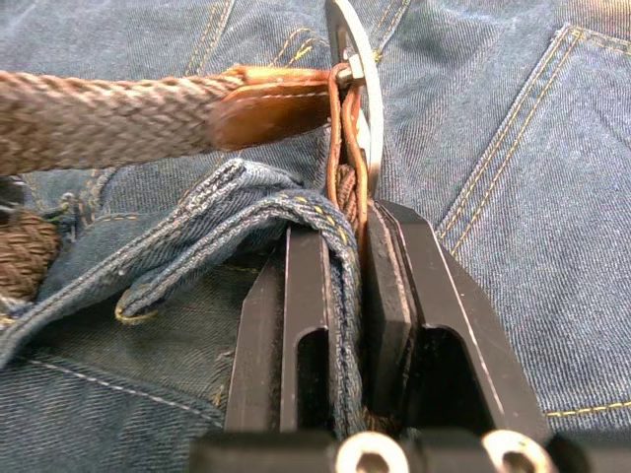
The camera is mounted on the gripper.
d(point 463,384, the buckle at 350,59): 3 inches
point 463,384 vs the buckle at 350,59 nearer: point 463,384
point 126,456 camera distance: 3 inches
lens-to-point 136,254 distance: 3 inches
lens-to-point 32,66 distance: 7 inches
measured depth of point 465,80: 5 inches
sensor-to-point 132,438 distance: 3 inches
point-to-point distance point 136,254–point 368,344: 2 inches
